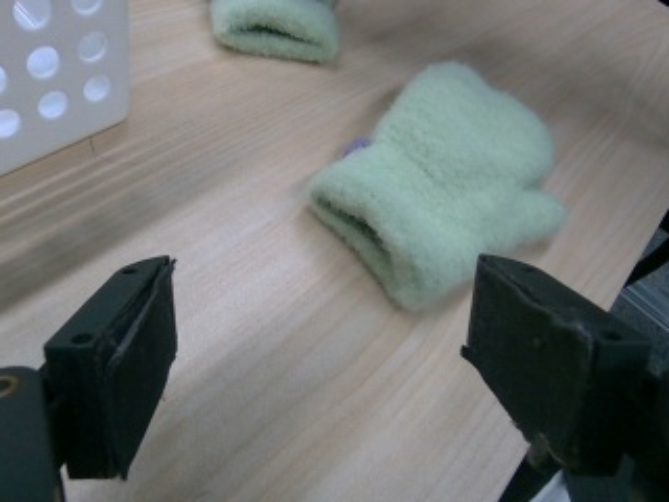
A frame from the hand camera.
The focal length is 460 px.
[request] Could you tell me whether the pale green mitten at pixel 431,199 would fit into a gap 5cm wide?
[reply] No.
